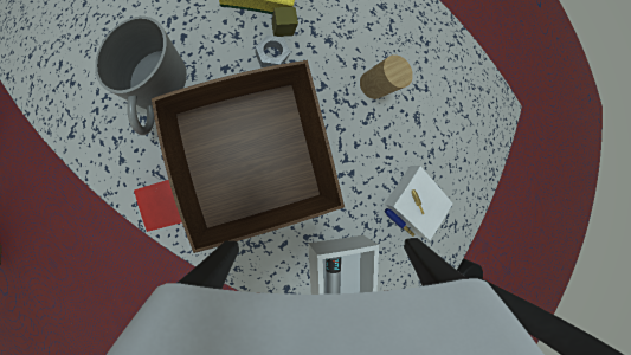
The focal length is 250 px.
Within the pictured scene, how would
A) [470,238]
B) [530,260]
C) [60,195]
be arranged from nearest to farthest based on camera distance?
1. [470,238]
2. [60,195]
3. [530,260]

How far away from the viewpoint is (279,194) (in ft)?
1.02

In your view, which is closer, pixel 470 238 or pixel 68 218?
pixel 470 238

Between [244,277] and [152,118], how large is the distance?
232 mm

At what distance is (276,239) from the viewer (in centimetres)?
31.8

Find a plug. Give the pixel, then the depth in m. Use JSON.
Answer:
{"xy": [417, 200], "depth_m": 0.330}

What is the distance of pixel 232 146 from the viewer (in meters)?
0.29

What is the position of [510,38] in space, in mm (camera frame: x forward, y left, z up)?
(1302, -1517, 1068)

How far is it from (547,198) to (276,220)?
249.0 cm

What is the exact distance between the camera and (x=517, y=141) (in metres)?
1.34

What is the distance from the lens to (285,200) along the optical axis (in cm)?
31.4

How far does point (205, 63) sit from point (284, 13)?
4.67 inches

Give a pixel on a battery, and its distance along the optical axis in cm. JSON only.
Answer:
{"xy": [333, 276], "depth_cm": 31.7}

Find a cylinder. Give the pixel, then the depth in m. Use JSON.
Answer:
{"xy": [386, 77], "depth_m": 0.268}

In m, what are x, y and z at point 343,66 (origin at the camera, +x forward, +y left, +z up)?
(0.324, -0.040, 0.154)

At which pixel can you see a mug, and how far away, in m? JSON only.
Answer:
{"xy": [135, 62], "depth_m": 0.238}

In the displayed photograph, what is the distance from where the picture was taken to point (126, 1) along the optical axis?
228 mm

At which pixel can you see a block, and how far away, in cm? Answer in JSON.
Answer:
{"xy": [158, 206], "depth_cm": 25.0}

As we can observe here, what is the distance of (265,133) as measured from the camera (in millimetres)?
301

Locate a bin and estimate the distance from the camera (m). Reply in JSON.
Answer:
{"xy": [246, 154], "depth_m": 0.297}

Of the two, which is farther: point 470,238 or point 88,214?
point 88,214

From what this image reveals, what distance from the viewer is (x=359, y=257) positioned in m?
0.35

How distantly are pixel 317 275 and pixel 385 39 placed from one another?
1.160ft
